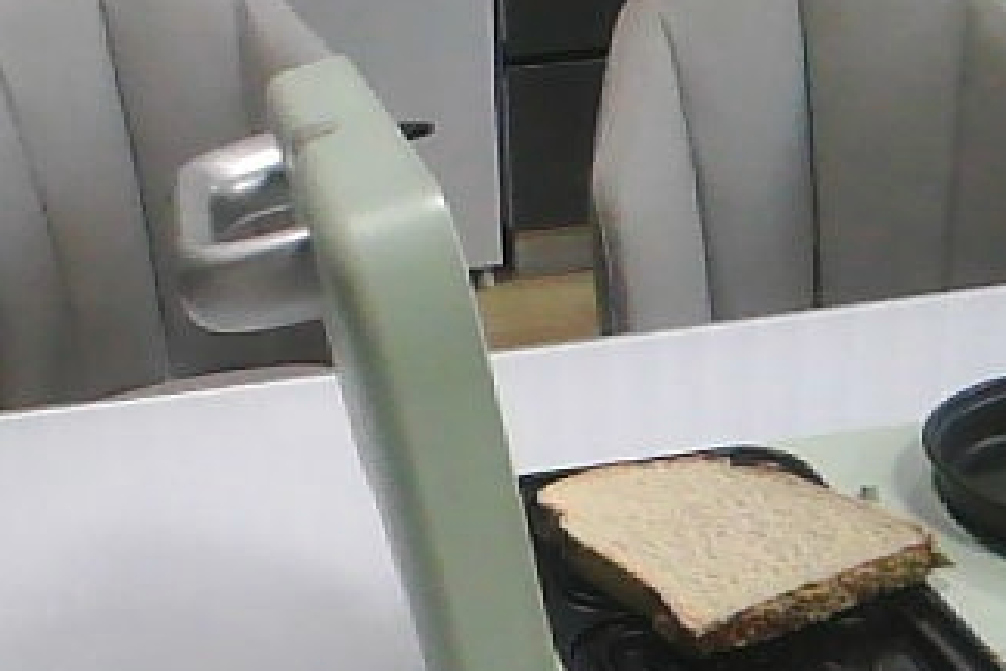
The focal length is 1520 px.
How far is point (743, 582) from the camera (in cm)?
52.2
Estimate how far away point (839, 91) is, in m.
1.414
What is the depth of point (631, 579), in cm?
53.4
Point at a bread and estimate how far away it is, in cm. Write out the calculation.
Position in the image: (731, 554)
Endpoints: (581, 572), (899, 519)
Span in pixels = sqrt((899 - 581)^2 + (572 - 519)^2) = 322 px
Real span: about 11.7 cm
Depth = focal length * real span / span in pixels = 1520 * 11.7 / 322 = 55.2 cm
